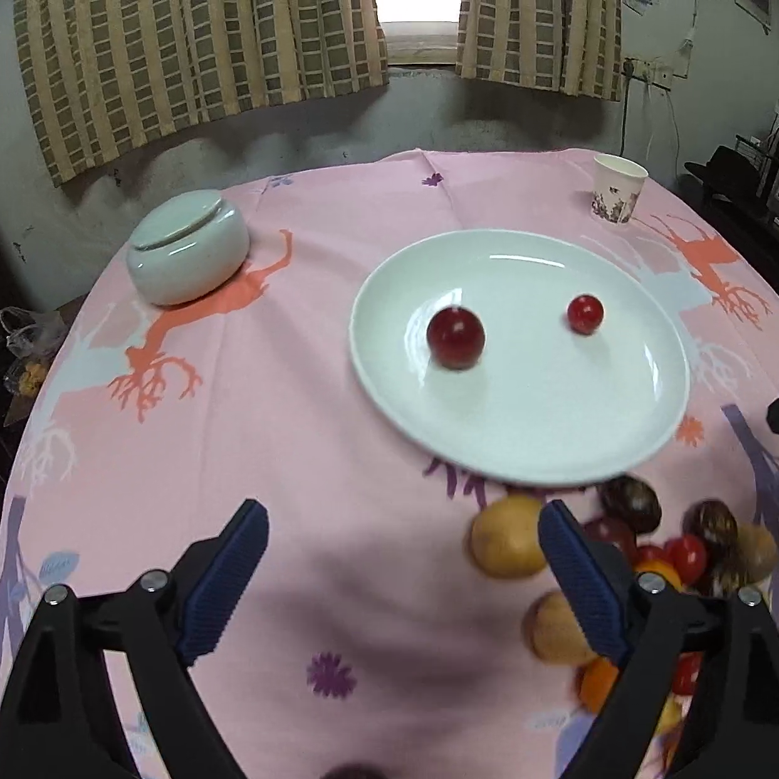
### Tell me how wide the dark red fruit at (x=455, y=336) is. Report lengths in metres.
0.04 m.

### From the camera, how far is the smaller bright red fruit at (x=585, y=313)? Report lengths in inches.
11 in.

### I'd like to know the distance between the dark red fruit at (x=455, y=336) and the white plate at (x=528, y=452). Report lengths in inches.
3 in.

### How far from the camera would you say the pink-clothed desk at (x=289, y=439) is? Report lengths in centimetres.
24 cm.

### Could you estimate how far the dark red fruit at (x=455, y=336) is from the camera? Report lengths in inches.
10 in.

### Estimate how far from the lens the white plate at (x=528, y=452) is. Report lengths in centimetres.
23 cm.

